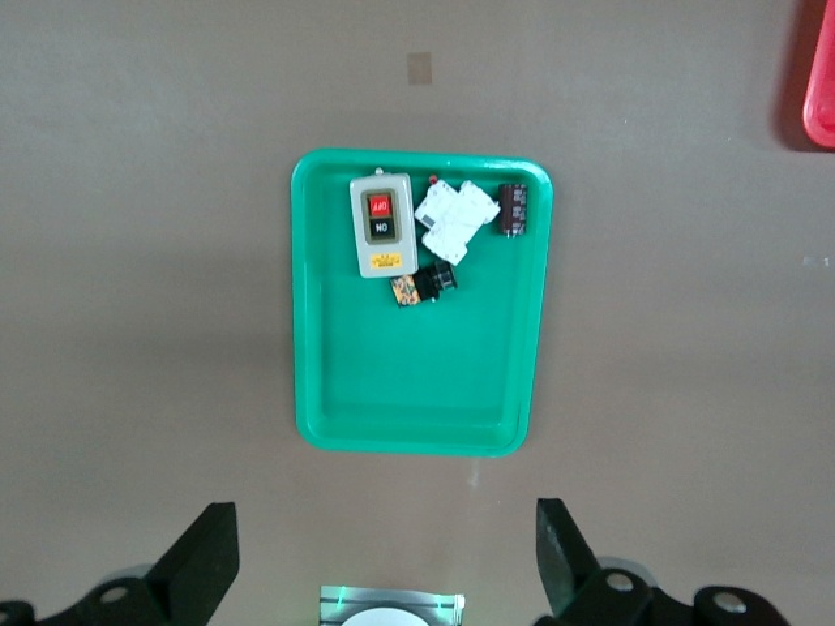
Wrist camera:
Input: I'm about to grab the green tray seen at (431,377). How wide is it in metres? Leave out the unit.
Output: 0.261
